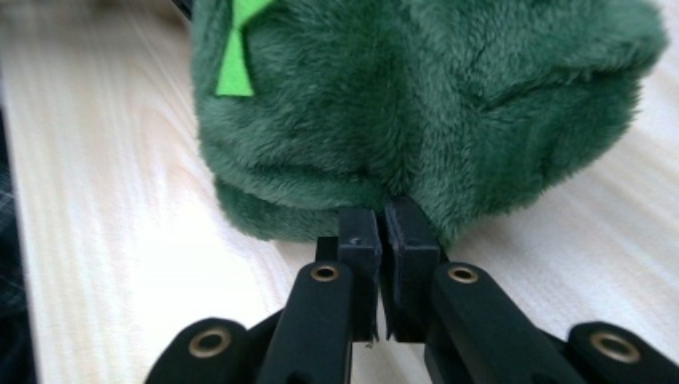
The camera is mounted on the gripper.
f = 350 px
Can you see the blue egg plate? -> nope
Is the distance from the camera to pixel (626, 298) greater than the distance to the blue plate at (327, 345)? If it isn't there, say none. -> none
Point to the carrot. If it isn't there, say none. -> none
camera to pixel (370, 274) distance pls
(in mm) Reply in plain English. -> Along the camera's viewing axis, pixel (370, 274) is 75 mm out.
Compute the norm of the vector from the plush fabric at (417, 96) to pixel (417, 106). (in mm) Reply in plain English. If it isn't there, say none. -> Between the plush fabric at (417, 96) and pixel (417, 106), the distance is 2 mm.
